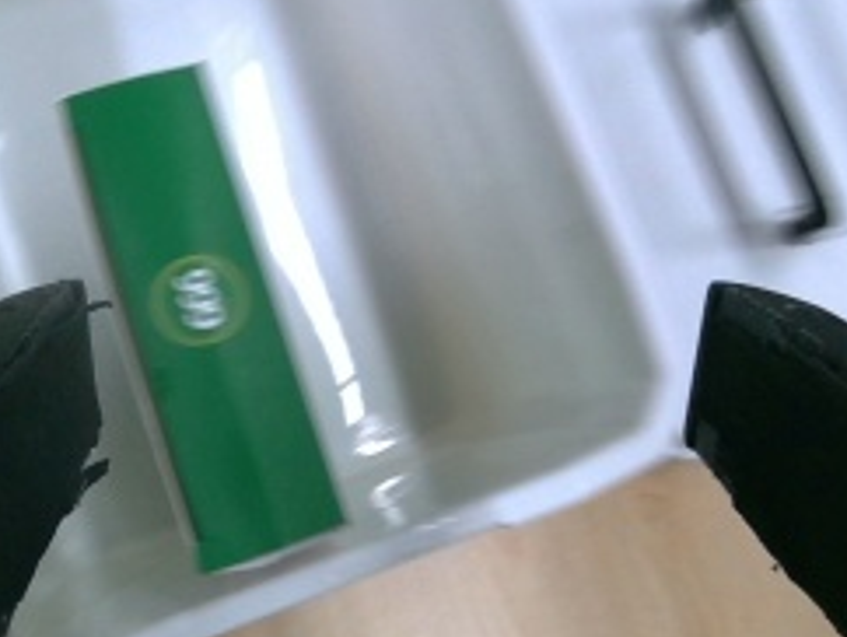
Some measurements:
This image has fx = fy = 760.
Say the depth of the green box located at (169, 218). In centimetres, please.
About 13.1 centimetres.

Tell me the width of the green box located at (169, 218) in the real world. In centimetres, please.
About 2.3 centimetres.

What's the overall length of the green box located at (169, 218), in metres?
About 0.084 metres.

